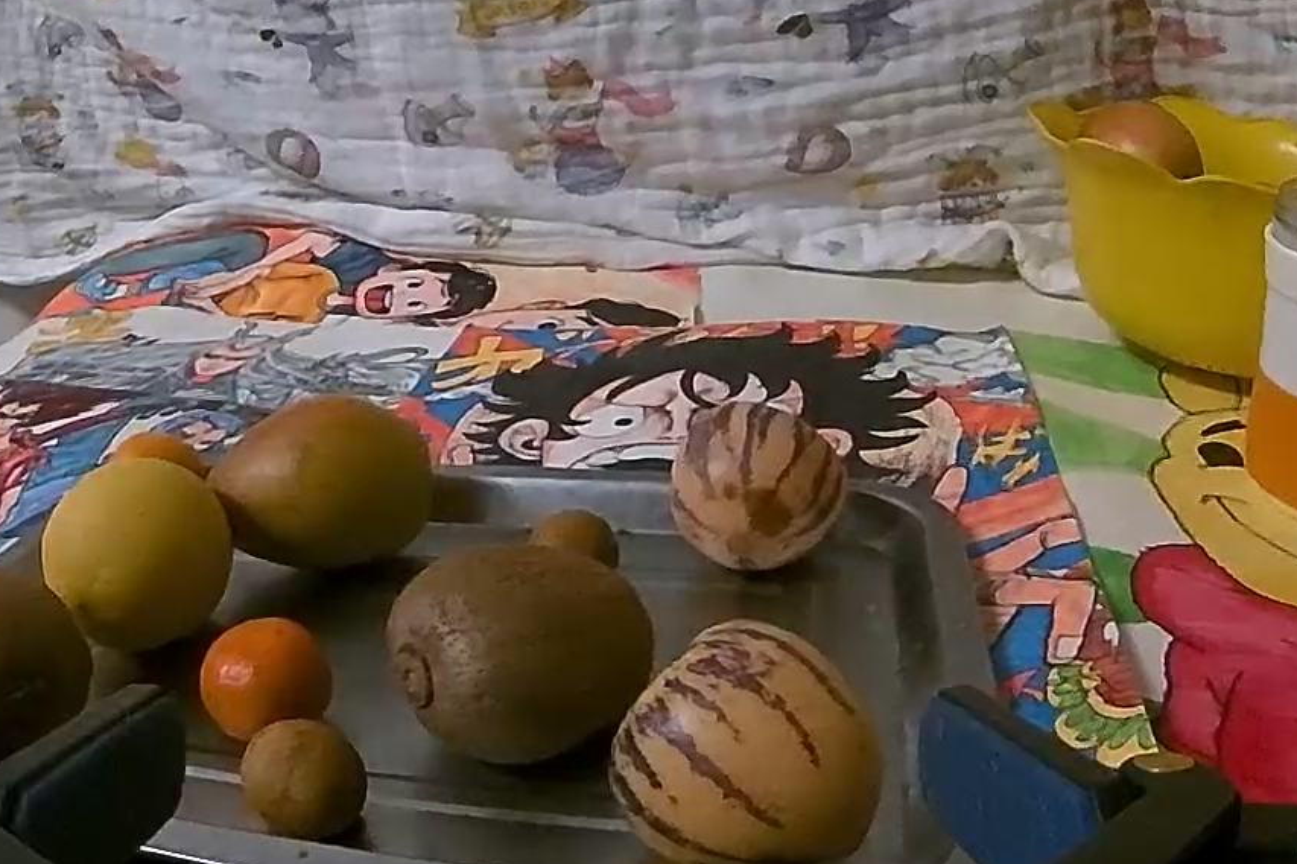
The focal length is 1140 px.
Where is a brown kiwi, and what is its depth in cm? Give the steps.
Location: (525, 647)
Opposite edges: (409, 702), (633, 590)
Apparent size = √((633 − 409)² + (702 − 590)²) = 250 px
Real size ≈ 6.0 cm
Distance = focal length × real size ÷ apparent size = 1140 × 6.0 ÷ 250 = 27.4 cm
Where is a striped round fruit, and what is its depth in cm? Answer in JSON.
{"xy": [745, 764], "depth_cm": 20.1}
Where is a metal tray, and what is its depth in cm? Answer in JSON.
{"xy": [475, 838], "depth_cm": 24.6}
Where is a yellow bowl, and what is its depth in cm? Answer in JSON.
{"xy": [1166, 256], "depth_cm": 41.8}
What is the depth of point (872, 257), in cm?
60.1
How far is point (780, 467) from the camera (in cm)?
32.5
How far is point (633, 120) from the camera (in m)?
0.61
